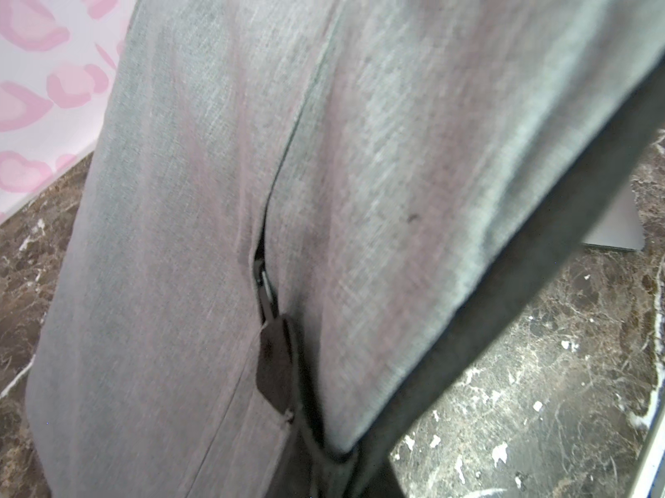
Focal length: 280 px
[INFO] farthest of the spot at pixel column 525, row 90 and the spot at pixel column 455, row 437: spot at pixel column 455, row 437
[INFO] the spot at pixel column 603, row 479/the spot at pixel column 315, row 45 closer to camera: spot at pixel column 315, row 45
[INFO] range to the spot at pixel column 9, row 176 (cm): 40
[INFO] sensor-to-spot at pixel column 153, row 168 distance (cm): 17
